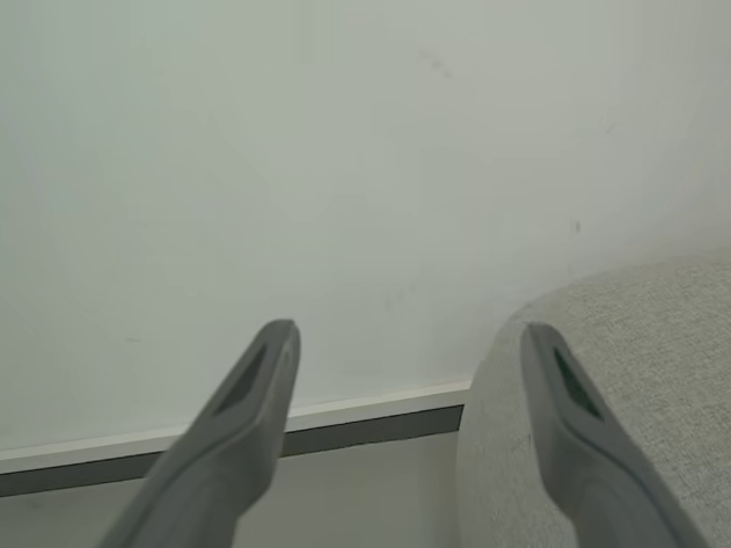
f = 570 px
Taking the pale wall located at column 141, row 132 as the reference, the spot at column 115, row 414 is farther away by one hundred forty-eight millimetres.
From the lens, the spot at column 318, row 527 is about six hundred millimetres away.
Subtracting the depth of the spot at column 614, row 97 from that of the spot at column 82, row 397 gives one hundred forty-nine millimetres.
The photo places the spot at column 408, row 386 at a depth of six hundred sixty millimetres.
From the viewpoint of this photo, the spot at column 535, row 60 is four hundred ninety-one millimetres away.
